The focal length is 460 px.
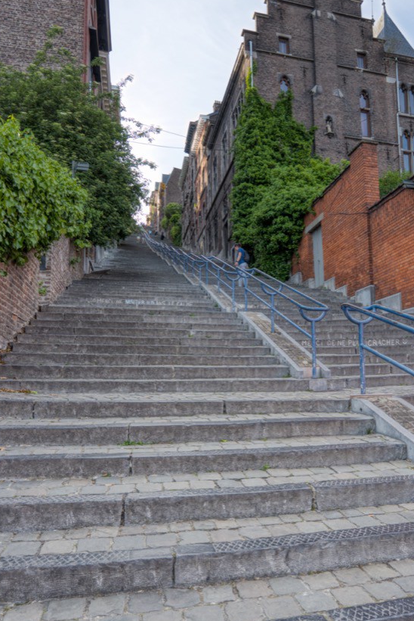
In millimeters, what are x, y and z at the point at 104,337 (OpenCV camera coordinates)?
(-1621, 461, 7459)

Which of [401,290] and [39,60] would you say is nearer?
[401,290]

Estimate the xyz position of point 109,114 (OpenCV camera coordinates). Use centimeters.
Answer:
(-295, -598, 1510)

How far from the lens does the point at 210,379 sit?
20.2 feet

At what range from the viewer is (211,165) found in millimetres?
32013

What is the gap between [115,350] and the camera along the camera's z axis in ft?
23.1

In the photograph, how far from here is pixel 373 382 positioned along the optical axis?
625 centimetres

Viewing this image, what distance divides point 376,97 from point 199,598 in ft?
90.5

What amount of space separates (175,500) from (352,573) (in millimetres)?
1225

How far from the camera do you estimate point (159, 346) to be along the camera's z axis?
719 centimetres

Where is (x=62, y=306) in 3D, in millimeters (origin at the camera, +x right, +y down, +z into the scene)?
(-2734, -35, 9009)

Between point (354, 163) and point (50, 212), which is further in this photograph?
point (354, 163)

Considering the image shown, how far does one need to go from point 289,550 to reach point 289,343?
5.12m

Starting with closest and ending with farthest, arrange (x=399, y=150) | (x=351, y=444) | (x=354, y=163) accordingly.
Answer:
1. (x=351, y=444)
2. (x=354, y=163)
3. (x=399, y=150)

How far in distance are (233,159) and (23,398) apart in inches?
811

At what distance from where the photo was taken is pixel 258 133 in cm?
2079

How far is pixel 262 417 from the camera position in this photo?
4.69 meters

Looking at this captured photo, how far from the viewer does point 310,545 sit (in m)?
2.60

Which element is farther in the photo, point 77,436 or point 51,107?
point 51,107

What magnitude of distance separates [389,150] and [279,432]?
24.1 meters

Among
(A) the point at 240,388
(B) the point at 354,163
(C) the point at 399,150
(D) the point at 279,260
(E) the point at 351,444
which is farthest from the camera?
(C) the point at 399,150

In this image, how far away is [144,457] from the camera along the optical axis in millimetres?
3621

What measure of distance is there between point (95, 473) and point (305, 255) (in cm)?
1337
